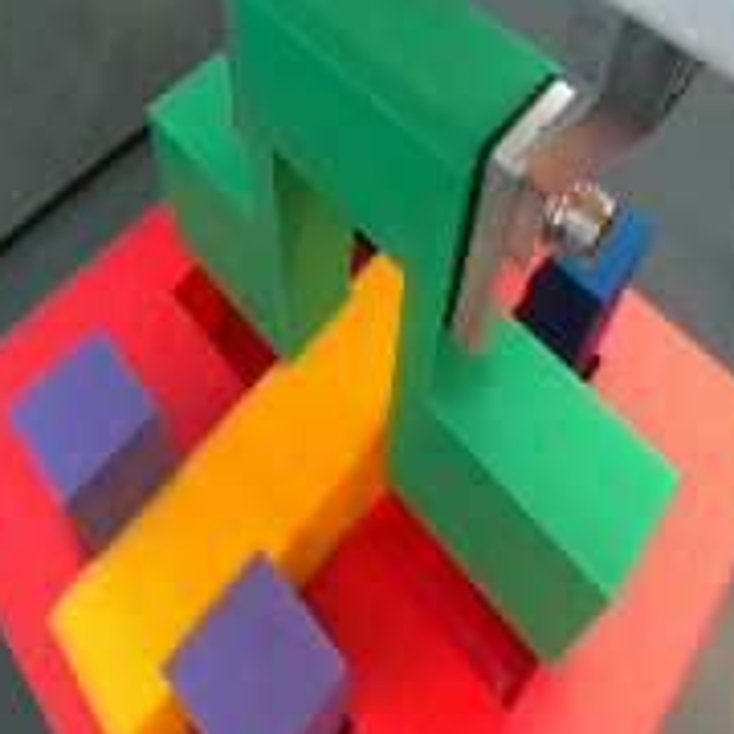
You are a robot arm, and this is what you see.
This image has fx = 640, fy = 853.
[INFO] the spot at (18, 405) depth estimate: 163 mm.
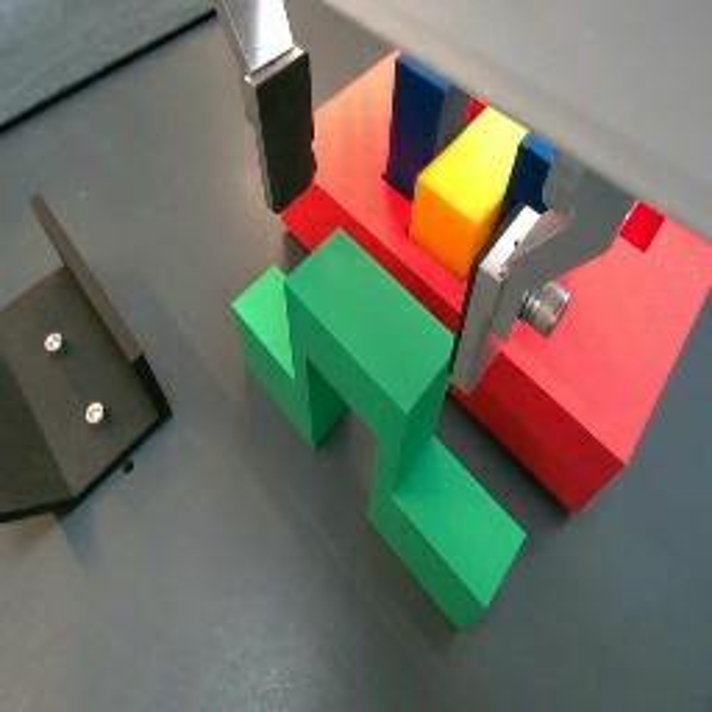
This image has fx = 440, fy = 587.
[INFO] the spot at (146, 565) depth estimate: 215 mm.
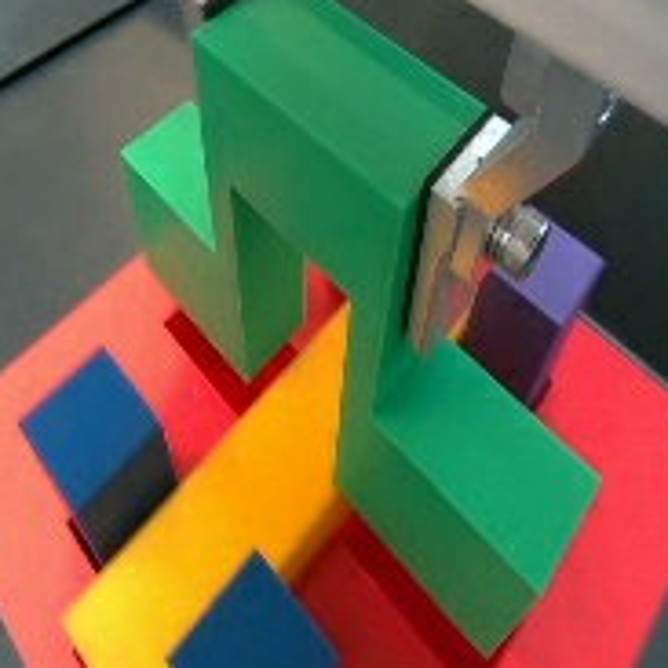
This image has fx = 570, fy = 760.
[INFO] the spot at (392, 545) depth estimate: 178 mm.
